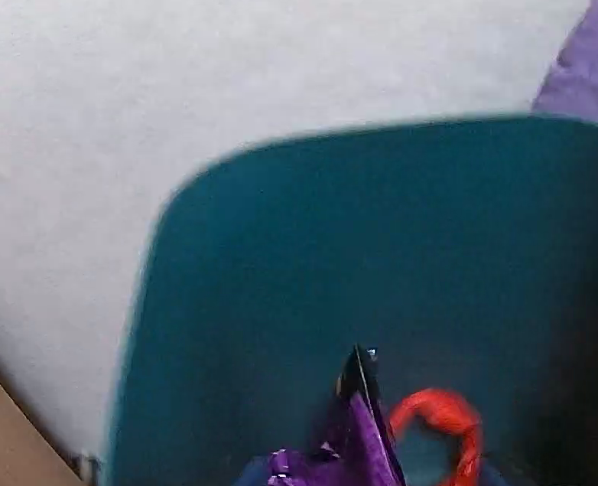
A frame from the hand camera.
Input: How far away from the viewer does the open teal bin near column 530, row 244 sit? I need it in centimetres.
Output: I'd say 28.9 cm.
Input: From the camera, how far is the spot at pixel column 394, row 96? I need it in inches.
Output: Close to 19.3 in.
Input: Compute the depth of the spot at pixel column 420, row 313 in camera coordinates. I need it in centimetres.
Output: About 32.1 cm.
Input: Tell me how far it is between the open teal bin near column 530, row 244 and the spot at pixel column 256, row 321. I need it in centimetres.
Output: 14.9 cm or so.
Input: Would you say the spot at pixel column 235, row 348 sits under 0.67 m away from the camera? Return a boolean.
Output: True
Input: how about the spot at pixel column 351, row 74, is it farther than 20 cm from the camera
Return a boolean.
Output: True
